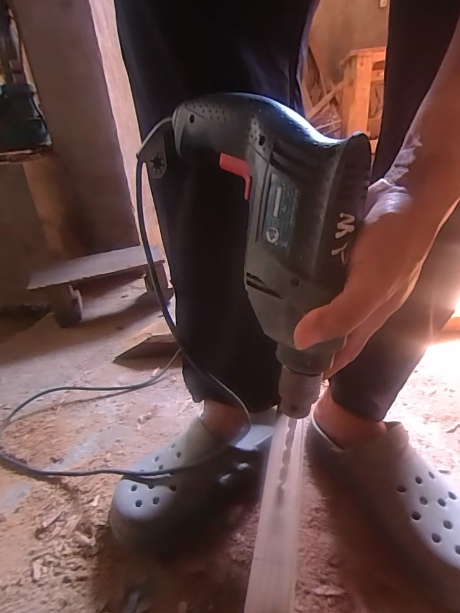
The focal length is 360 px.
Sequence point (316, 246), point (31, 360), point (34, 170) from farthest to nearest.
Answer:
point (34, 170) > point (31, 360) > point (316, 246)

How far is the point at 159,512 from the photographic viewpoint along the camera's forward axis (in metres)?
0.420

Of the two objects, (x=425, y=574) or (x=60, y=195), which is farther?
(x=60, y=195)

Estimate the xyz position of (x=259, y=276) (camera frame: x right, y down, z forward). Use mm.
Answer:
(21, -22, 256)

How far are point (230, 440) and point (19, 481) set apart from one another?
34.6 cm

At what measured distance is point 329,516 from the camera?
45.0cm

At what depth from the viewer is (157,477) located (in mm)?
453

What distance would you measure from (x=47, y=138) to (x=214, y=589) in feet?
4.262

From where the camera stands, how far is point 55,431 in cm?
61.8

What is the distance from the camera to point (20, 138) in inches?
44.17

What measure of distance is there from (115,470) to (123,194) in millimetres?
832

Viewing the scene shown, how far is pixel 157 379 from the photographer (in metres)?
0.716

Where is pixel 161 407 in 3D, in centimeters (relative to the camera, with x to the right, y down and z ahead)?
(-12.5, 18.4, 64.9)

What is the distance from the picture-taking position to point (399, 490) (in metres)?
0.401

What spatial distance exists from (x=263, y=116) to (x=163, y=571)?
468 millimetres

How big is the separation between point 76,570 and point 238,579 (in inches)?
7.51

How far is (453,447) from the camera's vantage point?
52.6 centimetres

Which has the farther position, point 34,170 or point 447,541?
point 34,170

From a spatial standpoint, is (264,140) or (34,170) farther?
(34,170)

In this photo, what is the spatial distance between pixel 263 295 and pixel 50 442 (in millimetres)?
525

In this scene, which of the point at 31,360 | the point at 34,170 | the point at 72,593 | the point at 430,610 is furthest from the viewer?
the point at 34,170

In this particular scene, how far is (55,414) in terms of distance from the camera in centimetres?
65.9

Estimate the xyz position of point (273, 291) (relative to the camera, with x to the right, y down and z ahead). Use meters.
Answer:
(0.030, -0.010, 0.249)
